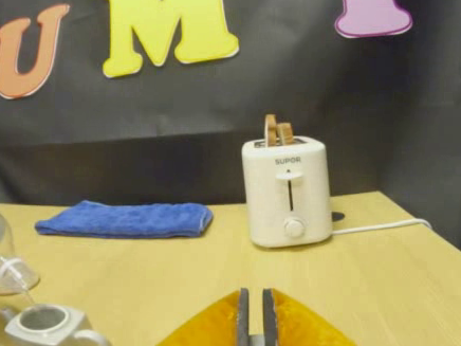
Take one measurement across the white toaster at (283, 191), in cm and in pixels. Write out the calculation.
Actual size ≈ 12.2 cm
Edge pixels: (245, 195), (329, 188)
Apparent size = √((329 − 245)² + (195 − 188)²) = 84 px
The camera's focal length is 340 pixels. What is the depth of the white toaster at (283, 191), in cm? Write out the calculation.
Distance from the camera = focal length × actual size ÷ apparent size = 340 × 12.2 ÷ 84 = 49.4 cm
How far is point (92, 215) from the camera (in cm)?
62.5
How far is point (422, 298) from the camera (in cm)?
27.5
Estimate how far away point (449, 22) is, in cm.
57.9
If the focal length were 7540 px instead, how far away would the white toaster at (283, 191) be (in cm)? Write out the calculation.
Distance from the camera = focal length × actual size ÷ apparent size = 7540 × 12.2 ÷ 84 = 1095.1 cm
